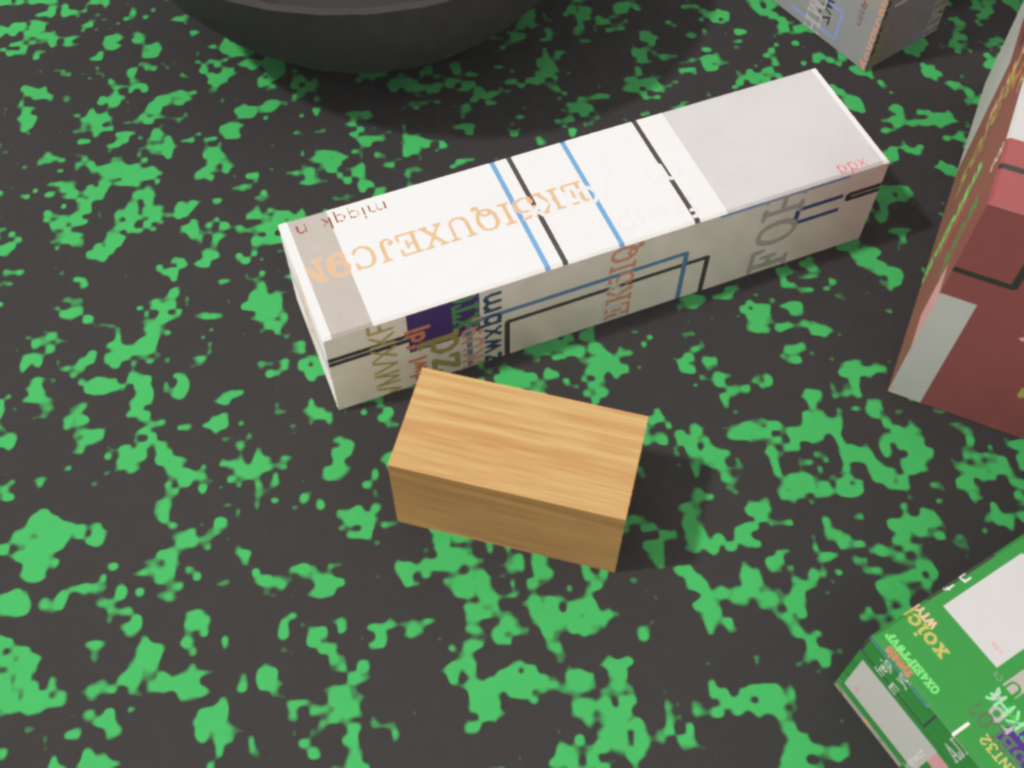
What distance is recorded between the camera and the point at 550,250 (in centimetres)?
32.3

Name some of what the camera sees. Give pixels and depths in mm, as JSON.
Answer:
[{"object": "block", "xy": [516, 468], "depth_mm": 290}]

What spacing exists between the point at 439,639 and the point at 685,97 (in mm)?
219

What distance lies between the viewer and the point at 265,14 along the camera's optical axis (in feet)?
1.12

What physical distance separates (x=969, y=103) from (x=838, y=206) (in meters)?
0.10

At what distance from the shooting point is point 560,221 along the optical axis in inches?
12.94

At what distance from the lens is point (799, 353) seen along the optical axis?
0.35 metres

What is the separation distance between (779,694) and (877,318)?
12.8 centimetres

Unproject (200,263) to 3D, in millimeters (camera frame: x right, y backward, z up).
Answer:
(-101, -367, 39)

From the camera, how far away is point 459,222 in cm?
32.8

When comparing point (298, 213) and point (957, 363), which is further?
point (298, 213)

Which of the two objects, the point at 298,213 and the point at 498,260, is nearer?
the point at 498,260

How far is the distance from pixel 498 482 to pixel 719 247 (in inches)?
4.35

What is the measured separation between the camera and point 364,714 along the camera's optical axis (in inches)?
11.34

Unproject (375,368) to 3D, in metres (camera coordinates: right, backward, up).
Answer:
(-0.039, -0.326, 0.004)

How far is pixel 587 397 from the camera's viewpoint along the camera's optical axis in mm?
340

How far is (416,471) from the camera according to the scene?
0.948 ft

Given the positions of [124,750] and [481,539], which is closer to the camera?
[124,750]
